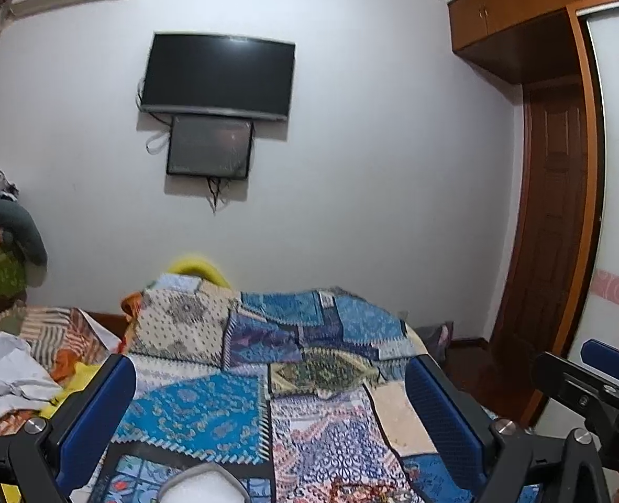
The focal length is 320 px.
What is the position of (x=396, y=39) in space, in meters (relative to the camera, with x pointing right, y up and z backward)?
(0.572, 1.289, -1.613)

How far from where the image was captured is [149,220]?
57.63 inches

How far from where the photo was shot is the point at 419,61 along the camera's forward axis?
167.7cm

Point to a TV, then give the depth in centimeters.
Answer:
(218, 75), 135.2 centimeters

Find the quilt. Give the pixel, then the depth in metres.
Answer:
[190, 411], 0.416 metres

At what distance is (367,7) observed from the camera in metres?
1.527

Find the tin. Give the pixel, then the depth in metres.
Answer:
(206, 502), 0.246 metres

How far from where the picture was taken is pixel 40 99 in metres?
1.148

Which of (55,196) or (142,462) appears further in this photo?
(55,196)

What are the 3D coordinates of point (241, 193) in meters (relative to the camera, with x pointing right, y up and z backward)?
(-0.333, 0.291, -1.565)

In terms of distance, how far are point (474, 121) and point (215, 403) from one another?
220.0cm

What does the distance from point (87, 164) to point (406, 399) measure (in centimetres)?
168.2

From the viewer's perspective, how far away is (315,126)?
1.594 m

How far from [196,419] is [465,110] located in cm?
221.0

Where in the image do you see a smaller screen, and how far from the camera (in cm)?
[210,146], 140.7 cm

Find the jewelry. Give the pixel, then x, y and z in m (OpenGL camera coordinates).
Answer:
(361, 494), at (0.066, -0.263, -0.276)

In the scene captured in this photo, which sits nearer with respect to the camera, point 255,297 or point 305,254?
point 255,297

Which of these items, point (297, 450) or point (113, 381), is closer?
point (113, 381)

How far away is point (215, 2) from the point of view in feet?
4.310

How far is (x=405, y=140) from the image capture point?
1.739m

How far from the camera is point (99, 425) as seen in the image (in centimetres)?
7.2

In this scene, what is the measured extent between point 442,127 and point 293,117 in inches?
37.30
